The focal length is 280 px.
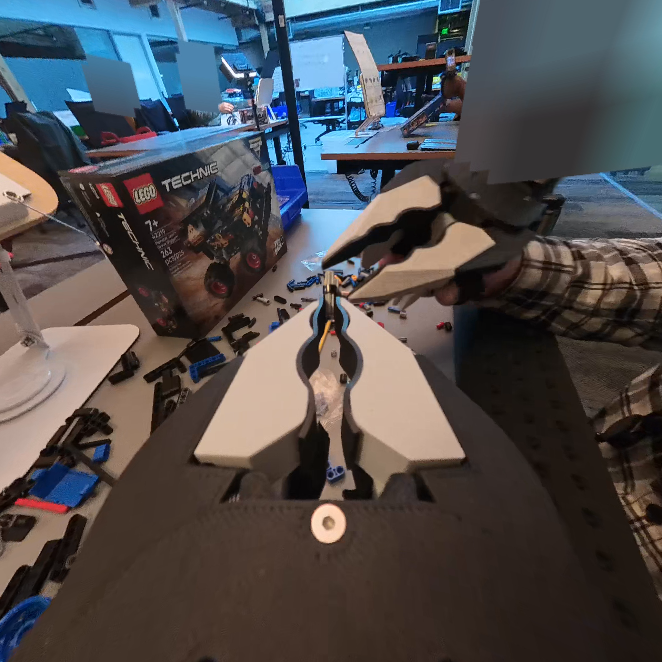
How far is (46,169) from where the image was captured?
8.814 ft

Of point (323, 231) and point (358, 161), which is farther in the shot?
point (358, 161)

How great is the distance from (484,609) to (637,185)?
165.06 inches

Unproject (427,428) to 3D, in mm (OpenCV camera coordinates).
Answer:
(24, 25, 70)

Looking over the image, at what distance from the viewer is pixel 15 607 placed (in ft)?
0.526

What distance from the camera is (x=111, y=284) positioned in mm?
490

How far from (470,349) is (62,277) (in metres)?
2.982

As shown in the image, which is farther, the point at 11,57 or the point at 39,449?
the point at 11,57

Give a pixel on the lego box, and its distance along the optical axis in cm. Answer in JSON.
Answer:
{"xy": [179, 243], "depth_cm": 30.5}

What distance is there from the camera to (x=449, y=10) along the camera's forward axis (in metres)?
4.508

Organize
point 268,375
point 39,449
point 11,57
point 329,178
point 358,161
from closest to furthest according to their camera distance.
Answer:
point 268,375 → point 39,449 → point 358,161 → point 329,178 → point 11,57

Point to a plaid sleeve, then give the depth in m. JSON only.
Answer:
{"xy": [591, 286], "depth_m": 0.257}

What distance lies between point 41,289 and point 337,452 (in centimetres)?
285.0

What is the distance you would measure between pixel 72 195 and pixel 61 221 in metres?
4.369

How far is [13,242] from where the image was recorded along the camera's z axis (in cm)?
284.9

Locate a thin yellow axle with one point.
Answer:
[324,337]

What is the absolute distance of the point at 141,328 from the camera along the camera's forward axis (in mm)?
389

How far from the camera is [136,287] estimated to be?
32.1 cm

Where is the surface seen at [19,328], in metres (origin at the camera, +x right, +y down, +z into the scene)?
(-0.380, -0.003, 0.338)

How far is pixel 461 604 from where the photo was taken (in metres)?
0.041
